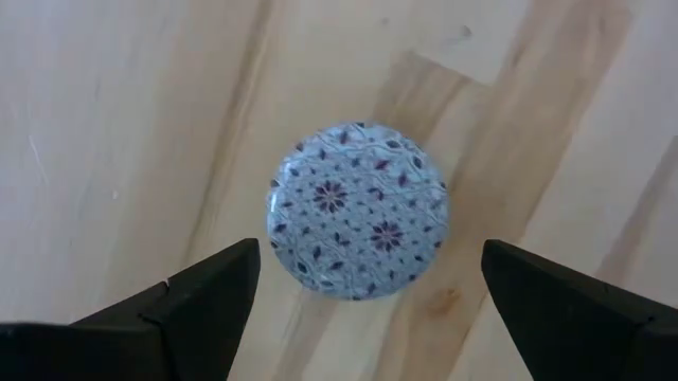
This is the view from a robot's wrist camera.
(1) For the TCP to reach the small lilac patterned round holder at x=358, y=206, what translation is needed in the TCP frame? (in inches)
Solution: To bring the fingertips to the small lilac patterned round holder at x=358, y=206, the gripper must move 0.2 inches left, 0.5 inches up and 0.2 inches forward.
